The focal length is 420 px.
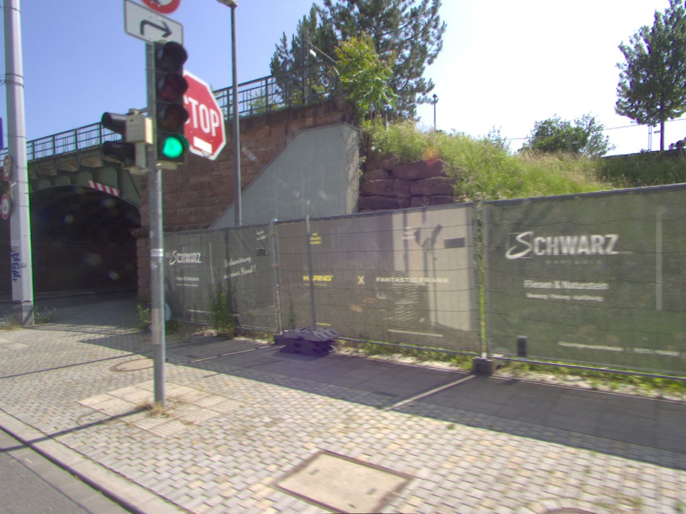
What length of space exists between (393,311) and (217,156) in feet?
9.50

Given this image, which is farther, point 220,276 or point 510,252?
point 220,276

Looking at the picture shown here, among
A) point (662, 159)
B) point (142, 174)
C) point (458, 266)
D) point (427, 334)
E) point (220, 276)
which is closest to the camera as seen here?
point (142, 174)

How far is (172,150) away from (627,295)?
4.65 metres

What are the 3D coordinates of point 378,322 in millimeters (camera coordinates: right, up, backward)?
(510, -897, -5938)

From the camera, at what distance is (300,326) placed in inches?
269

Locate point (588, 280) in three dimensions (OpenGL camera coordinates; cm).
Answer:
(251, -23, -416)

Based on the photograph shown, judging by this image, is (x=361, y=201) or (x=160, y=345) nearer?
(x=160, y=345)

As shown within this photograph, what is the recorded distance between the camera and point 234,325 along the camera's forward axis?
7.81 m

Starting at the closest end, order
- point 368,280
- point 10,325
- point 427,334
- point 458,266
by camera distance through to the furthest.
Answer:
point 458,266, point 427,334, point 368,280, point 10,325

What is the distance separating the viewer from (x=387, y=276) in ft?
18.6

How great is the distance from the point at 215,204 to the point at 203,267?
6.27 m

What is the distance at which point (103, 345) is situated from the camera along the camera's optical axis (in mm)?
7786

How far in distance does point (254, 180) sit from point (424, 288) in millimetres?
9012

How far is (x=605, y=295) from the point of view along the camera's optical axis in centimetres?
409

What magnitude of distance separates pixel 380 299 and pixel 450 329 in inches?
42.0

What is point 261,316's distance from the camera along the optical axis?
7.42m

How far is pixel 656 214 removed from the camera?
3.80 meters

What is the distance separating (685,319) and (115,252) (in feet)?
116

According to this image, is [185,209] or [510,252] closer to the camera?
[510,252]

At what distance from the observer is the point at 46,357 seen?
704cm

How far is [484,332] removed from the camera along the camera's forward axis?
526cm

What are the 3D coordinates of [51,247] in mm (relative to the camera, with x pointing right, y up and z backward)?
(-18370, 559, -27753)
